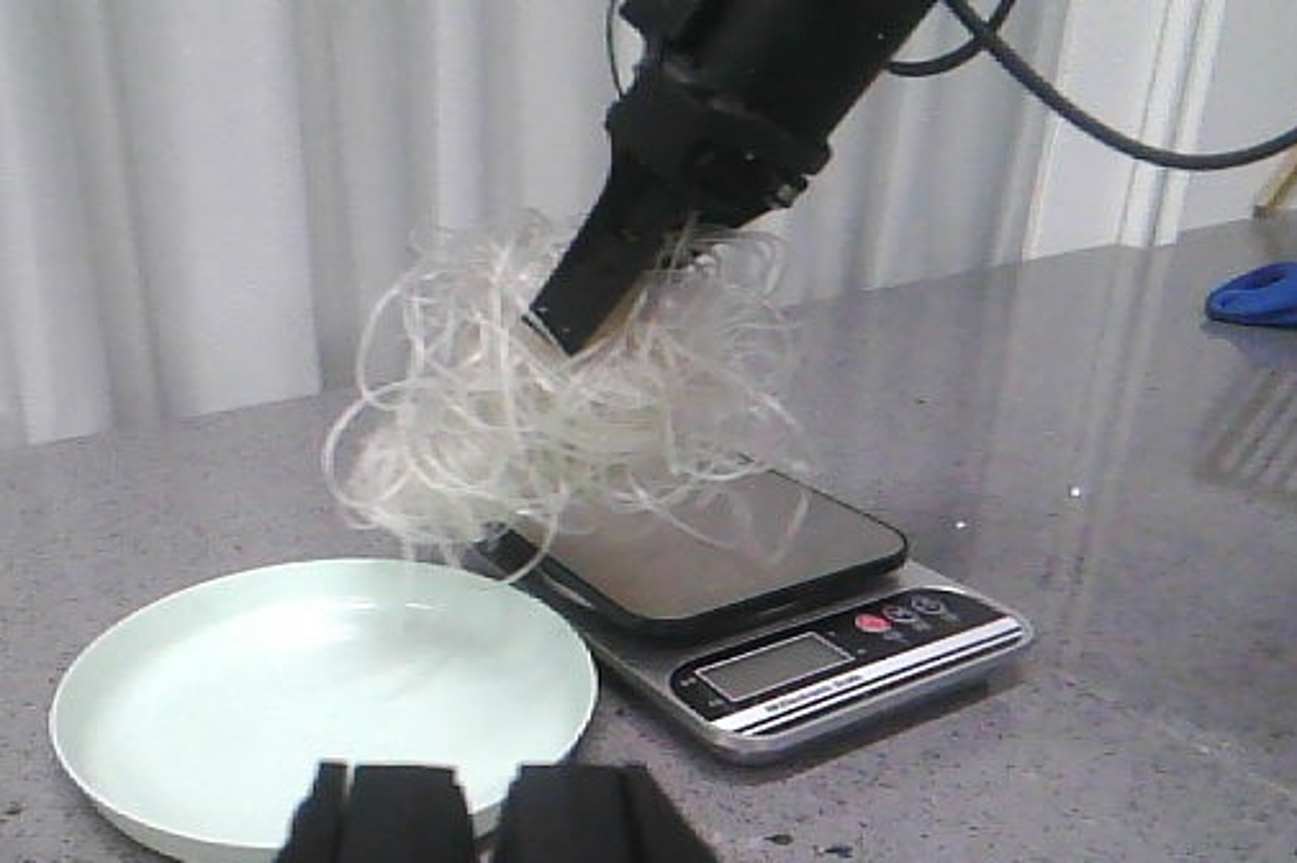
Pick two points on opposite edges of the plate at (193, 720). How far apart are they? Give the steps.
True size ~ 17.7 cm
Edge pixels: (60, 758), (588, 661)
Size in pixels = sqrt((588 - 60)**2 + (758 - 661)**2) = 537 px
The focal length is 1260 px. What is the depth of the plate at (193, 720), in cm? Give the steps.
Distance = focal length * true size / size in pixels = 1260 * 17.7 / 537 = 41.5 cm
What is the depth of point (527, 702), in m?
0.444
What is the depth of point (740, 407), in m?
0.436
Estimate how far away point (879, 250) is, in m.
1.000
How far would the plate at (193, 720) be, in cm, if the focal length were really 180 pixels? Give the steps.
Distance = focal length * true size / size in pixels = 180 * 17.7 / 537 = 5.9 cm
